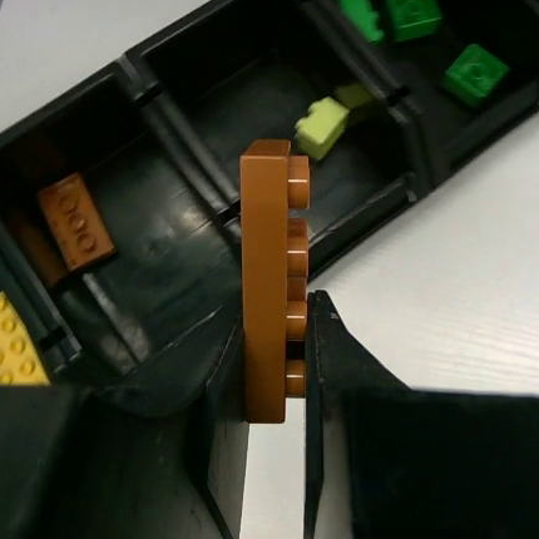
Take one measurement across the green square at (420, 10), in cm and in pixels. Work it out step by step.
Actual size ≈ 3.6 cm
Endpoints: (391, 17), (437, 7)
Size in the image = √((437 − 391)² + (17 − 7)²) = 47 px
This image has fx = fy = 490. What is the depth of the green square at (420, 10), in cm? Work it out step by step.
Distance = focal length × actual size ÷ size in the image = 490 × 3.6 ÷ 47 = 37.5 cm
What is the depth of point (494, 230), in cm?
35.9
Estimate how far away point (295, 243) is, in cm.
11.0
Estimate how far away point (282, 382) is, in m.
0.113
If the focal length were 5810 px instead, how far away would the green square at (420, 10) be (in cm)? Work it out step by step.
Distance = focal length × actual size ÷ size in the image = 5810 × 3.6 ÷ 47 = 445.0 cm
